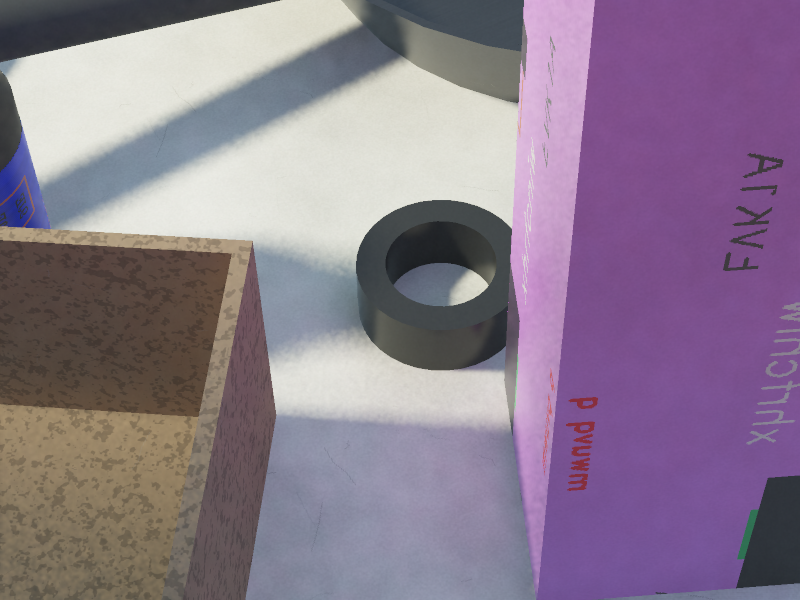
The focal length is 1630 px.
**What distance separates the spot at 189,265 from the camera, in inches? Leave out the unit.**
15.9

**Which is farther from the spot the photo was taken from, the spot at 455,454 or the spot at 609,196?**
spot at 455,454

**Ranking the spot at 465,49 and the spot at 596,301 by distance from the camera, which comes out farther?**
spot at 465,49

**Is the spot at 518,4 in excess of 9 in from the lens?**
yes

**I'd like the distance from the camera to the spot at 66,50. (in inches) Leave out the unit.**
21.9

**What's the length of the vector from the spot at 596,301 to the spot at 66,50, in inches? Leave out the unit.**
11.4

